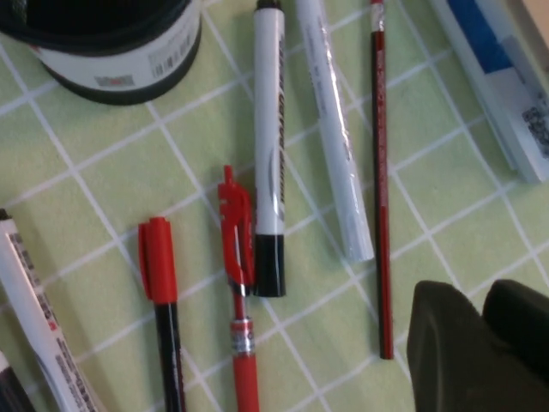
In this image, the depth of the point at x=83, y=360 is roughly 0.25 m.
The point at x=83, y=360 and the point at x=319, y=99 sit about 0.17 m from each other.
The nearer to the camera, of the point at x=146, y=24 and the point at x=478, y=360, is the point at x=478, y=360.
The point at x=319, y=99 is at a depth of 0.26 m.
